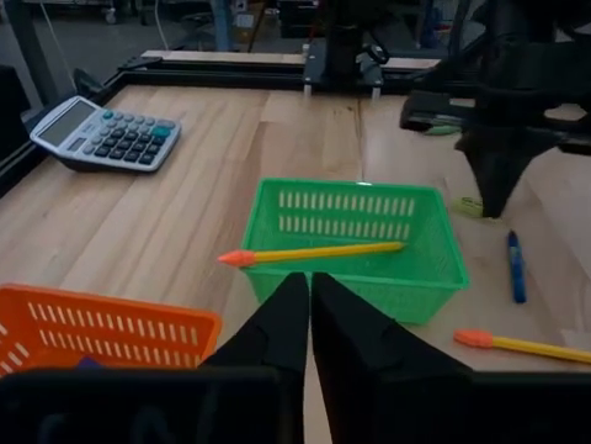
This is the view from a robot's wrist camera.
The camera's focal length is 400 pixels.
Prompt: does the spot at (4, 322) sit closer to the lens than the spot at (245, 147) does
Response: yes

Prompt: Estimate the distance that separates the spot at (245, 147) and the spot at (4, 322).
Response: approx. 32.8 centimetres

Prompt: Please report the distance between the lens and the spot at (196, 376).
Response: approx. 3.4 centimetres

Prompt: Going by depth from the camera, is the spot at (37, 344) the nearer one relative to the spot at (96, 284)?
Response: yes

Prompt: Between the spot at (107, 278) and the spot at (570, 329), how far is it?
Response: approx. 36.5 centimetres

